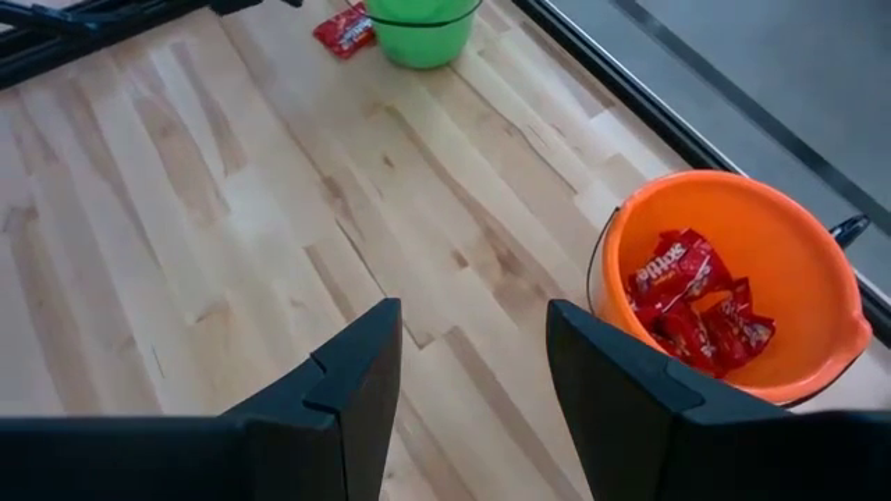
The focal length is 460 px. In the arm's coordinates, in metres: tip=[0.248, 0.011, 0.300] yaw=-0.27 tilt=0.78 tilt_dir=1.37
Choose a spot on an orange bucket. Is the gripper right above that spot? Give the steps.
Orange bucket: at (823, 301)
Going straight down, the gripper lands at: (479, 416)
Gap right in the picture: about 0.242 m
Gap up in the picture: about 0.068 m
Picture right, in the arm's axes = (cos(yaw), sin(yaw)) = (cos(-0.27), sin(-0.27)) = (0.964, -0.267)
Picture up, in the arm's axes = (-sin(yaw), cos(yaw)) = (0.267, 0.964)
Move = gap right * picture right + gap up * picture up = 0.242 * (0.964, -0.267) + 0.068 * (0.267, 0.964) = (0.251, 0.001) m
Target = tip + move = (0.248, 0.011) + (0.251, 0.001) = (0.499, 0.012) m
Distance to move = sqrt(0.251^2 + 0.001^2) = 0.251 m
Lined up (within 0.02 m)? 0.251 >= 0.02, so no
